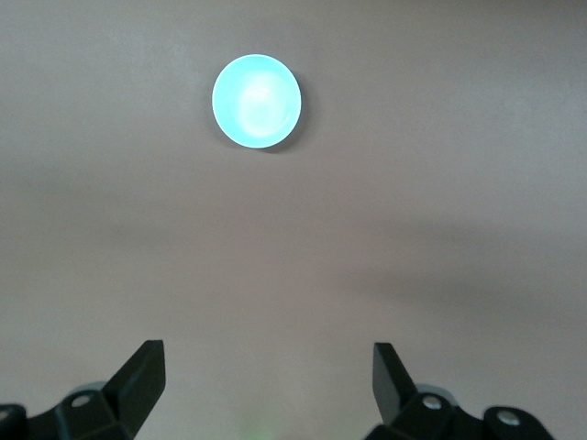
The camera sees the surface at (315,204) at a depth of 544 mm.
The camera sees the surface at (143,151) at a depth of 542 mm.
The camera sees the surface at (532,79) at a depth of 481 mm.
